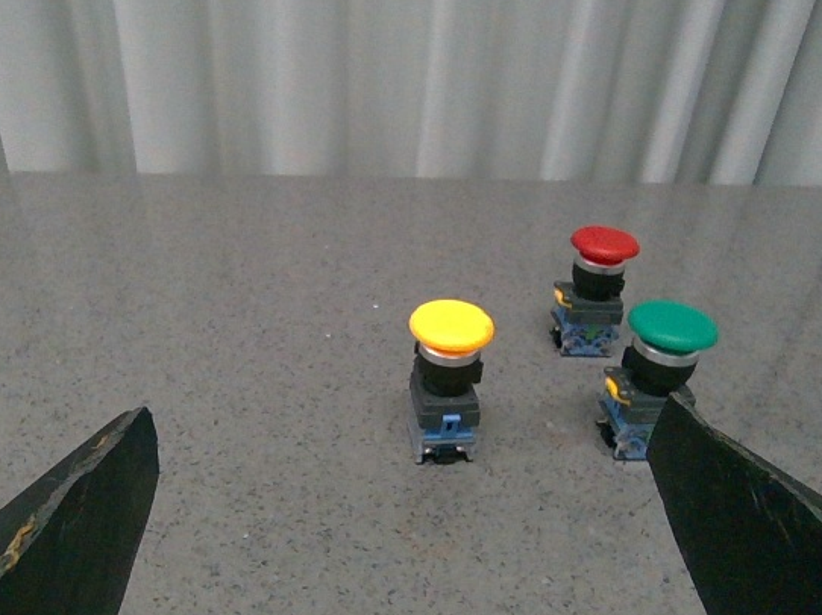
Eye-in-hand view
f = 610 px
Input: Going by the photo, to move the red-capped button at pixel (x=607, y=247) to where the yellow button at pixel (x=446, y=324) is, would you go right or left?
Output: left
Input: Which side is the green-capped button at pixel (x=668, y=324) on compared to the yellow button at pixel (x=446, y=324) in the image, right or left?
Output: right
